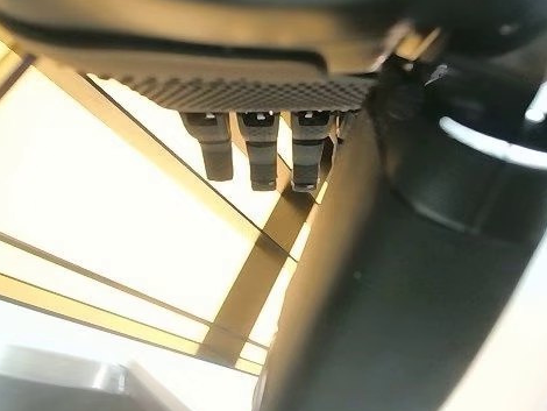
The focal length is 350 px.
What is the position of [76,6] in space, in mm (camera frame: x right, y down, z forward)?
(-26, -26, 50)

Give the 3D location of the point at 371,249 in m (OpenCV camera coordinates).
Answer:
(0.015, 0.007, 0.051)

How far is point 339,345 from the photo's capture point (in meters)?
0.060

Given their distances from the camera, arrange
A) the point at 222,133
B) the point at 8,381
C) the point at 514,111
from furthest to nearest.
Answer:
the point at 8,381 > the point at 222,133 > the point at 514,111

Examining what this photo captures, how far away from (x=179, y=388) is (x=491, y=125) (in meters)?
0.509

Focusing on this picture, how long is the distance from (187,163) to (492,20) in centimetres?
65.1

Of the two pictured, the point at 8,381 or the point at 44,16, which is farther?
the point at 8,381

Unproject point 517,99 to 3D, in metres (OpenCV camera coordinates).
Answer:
(0.036, -0.015, 0.051)

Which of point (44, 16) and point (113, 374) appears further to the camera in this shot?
point (113, 374)

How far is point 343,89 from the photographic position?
0.069 metres

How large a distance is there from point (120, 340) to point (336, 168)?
58.9cm

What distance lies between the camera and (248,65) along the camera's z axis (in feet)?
0.204

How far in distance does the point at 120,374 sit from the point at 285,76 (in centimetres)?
52.1

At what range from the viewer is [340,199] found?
0.058m

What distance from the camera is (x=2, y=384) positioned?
371 mm

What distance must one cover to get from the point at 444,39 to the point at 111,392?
53.9 centimetres

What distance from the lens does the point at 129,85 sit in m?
0.072

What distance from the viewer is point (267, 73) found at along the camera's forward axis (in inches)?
2.56

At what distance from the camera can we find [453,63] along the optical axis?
5.2 centimetres

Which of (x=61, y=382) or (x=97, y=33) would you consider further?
(x=61, y=382)

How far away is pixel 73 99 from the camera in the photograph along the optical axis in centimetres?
51.5

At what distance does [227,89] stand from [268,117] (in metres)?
0.058

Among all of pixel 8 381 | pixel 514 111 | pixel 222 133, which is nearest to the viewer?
pixel 514 111
